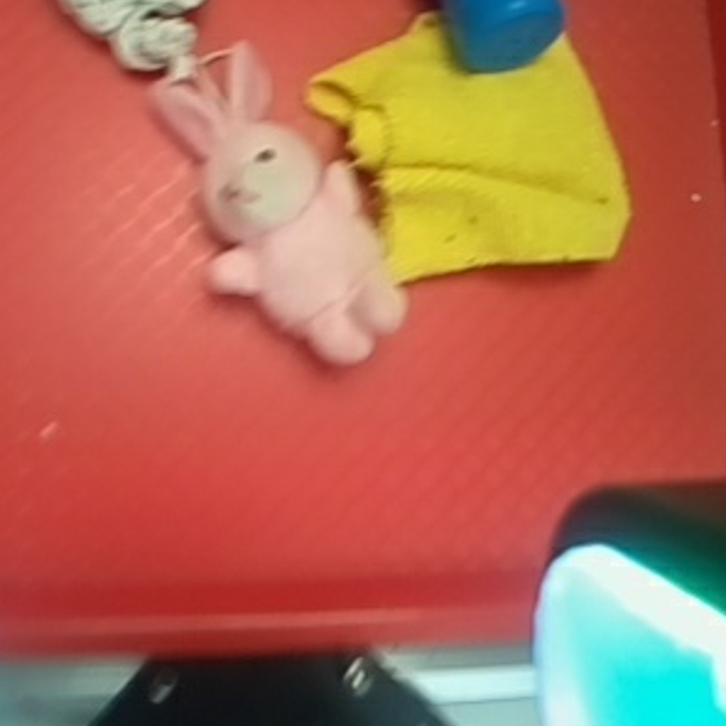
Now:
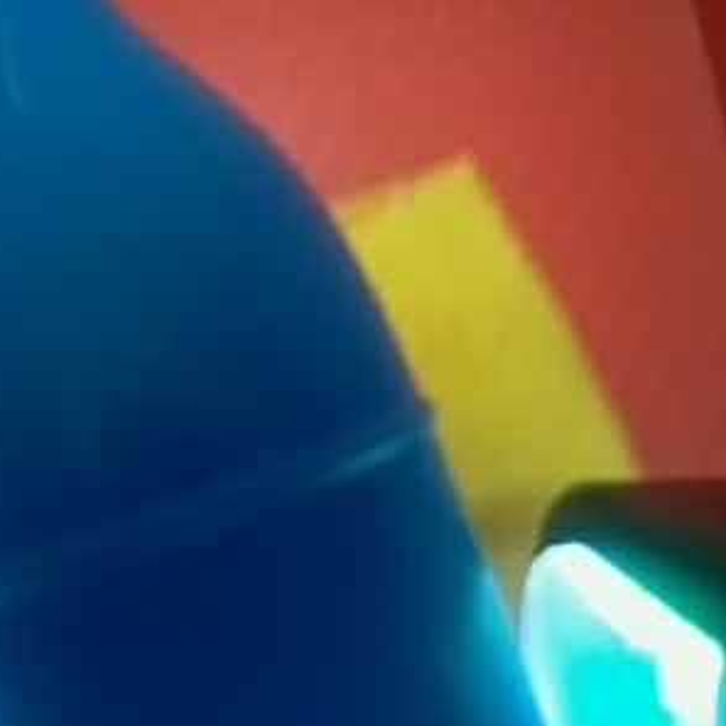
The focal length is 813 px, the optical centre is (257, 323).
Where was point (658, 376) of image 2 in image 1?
[647, 156]
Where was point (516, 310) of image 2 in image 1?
[574, 73]
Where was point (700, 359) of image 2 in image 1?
[673, 154]
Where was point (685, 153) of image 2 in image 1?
[683, 37]
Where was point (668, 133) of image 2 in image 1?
[675, 24]
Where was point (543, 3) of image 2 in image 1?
out of view
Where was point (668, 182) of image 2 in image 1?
[670, 50]
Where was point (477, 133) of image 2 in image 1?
out of view
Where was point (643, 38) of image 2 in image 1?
out of view
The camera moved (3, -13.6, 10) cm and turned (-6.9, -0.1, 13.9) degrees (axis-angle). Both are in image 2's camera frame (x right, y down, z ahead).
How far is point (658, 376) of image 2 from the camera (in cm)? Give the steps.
In image 1: (647, 156)
Lens distortion: too large to triangulate
Depth ≈ 17.2 cm
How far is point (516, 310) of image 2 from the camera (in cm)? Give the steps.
In image 1: (574, 73)
Lens distortion: small
With the camera's turn undone = (574, 73) rotated by (6.9, 0.1, -13.9) degrees = (507, -113)
Disparity in y = -113 − 310 = -423 px
Pixels from centre = -113 − 323 = -436 px
Depth = (focal length × move down − pixels from centre × move ahead) / disparity = (813 × (-13.6) − (-436) × 10) / (-423) = (-11056.8 − (-4360)) / (-423) = -6696.8 / (-423) = 15.8 cm
